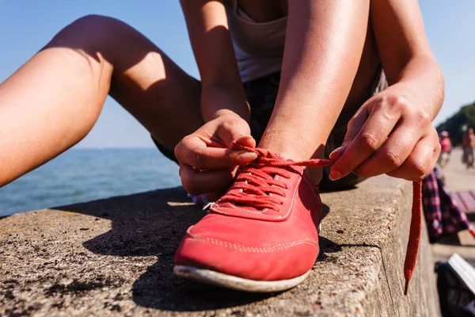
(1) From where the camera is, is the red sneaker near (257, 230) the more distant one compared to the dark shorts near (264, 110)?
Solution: No.
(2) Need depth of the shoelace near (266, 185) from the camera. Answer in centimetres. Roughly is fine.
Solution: Roughly 38cm from the viewpoint.
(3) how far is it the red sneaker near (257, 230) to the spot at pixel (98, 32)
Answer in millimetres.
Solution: Around 366mm.
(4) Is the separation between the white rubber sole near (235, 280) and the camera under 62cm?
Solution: Yes.
